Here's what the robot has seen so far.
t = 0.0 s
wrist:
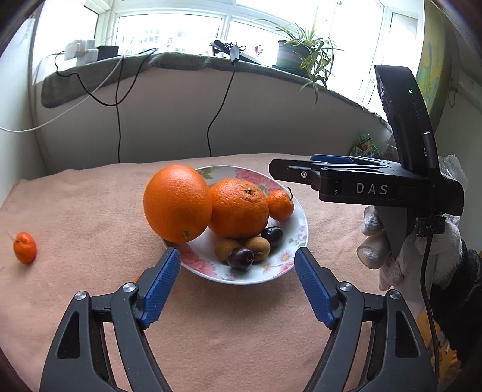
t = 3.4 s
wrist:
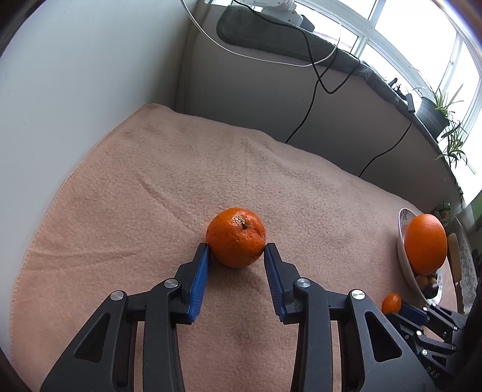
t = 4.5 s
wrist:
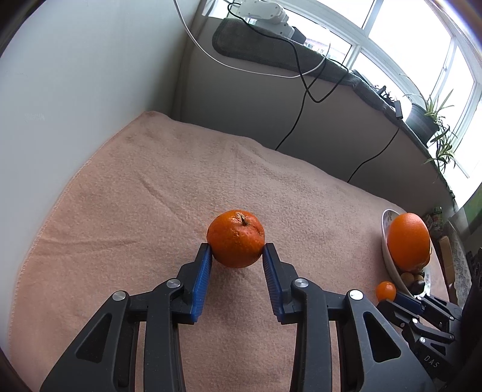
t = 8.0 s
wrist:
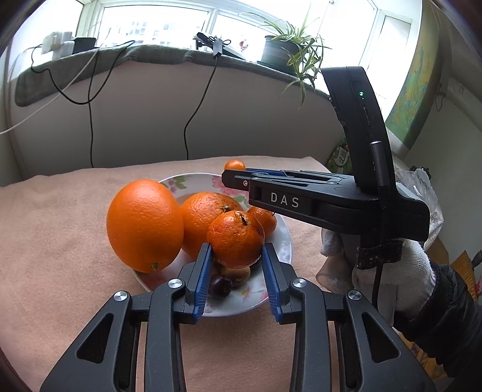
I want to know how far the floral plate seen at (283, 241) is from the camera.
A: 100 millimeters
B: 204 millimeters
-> B
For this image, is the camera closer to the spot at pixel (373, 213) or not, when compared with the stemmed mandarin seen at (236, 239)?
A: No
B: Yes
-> B
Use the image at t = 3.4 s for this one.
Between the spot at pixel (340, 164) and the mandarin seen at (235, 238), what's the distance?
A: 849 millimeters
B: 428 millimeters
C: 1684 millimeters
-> B
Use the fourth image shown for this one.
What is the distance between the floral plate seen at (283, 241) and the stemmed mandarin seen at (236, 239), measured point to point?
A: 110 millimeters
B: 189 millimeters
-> A
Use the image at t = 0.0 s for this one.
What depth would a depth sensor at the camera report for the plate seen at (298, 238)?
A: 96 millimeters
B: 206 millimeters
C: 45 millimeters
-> B
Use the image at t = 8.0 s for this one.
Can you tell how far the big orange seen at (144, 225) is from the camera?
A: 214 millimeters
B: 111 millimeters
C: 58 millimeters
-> B
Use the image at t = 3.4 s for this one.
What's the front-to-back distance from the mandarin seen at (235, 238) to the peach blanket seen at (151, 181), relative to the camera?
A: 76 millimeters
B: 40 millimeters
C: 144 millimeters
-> B
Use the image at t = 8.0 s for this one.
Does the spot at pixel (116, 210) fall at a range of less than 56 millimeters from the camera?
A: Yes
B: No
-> B
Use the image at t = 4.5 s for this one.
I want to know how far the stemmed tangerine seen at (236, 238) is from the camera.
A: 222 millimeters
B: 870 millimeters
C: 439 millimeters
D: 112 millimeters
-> D
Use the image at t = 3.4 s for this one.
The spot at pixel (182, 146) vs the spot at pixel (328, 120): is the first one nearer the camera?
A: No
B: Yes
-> B
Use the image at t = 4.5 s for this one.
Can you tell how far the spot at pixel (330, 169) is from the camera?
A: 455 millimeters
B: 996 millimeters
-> A
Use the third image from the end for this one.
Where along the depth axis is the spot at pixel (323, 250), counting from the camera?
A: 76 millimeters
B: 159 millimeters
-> B
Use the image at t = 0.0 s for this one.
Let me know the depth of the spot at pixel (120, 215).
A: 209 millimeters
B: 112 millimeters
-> A
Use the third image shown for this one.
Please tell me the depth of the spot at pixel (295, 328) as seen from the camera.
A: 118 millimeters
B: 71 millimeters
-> A
